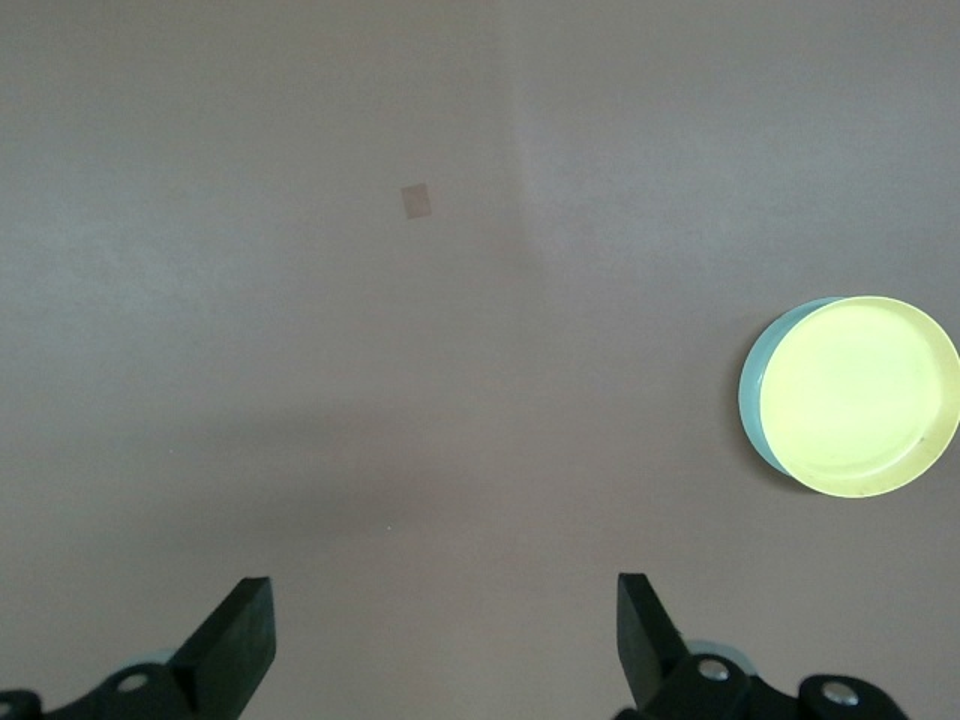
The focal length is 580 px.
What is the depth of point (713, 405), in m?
0.560
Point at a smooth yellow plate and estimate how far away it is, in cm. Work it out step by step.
Pixel: (861, 381)
Edges: (859, 297), (859, 495)
Size in pixels = 495 − 297 = 198 px
Physical size ≈ 18.6 cm
Distance = focal length × physical size ÷ size in pixels = 580 × 18.6 ÷ 198 = 54.5 cm
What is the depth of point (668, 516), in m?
0.573
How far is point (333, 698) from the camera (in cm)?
59.8
